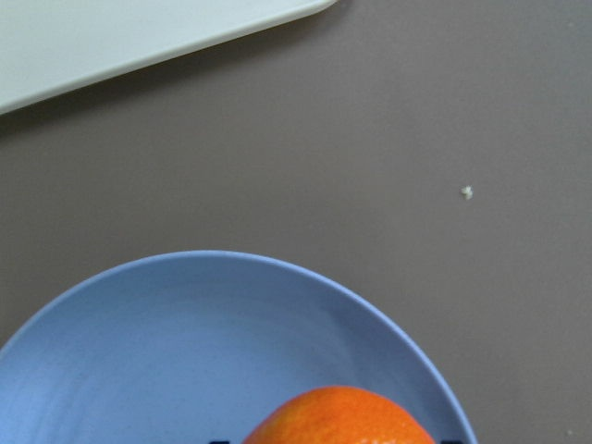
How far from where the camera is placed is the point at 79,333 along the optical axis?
0.193 metres

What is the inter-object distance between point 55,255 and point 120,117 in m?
0.076

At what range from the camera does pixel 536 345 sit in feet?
0.643

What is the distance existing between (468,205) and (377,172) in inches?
1.78

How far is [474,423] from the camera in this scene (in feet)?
0.640

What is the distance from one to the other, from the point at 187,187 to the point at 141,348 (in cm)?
8.0

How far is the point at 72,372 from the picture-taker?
19.8 centimetres

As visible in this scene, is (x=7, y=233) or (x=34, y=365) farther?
(x=7, y=233)

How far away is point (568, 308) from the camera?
196 mm

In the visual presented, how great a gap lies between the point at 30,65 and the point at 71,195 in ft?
0.231

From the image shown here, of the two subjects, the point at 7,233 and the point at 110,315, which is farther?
the point at 7,233

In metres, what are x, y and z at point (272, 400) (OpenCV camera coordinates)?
(-0.011, 0.083, 0.198)

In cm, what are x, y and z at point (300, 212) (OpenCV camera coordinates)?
(0.1, -0.4, 20.6)

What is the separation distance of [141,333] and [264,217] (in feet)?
0.258

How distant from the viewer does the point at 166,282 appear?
0.630 feet

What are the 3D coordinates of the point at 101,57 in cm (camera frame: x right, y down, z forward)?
(-9.8, -8.2, 21.4)

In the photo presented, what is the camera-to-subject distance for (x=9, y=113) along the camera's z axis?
21.8 centimetres

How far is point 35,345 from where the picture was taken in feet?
0.614

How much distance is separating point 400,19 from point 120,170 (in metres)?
0.157

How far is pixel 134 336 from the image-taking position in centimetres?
20.0
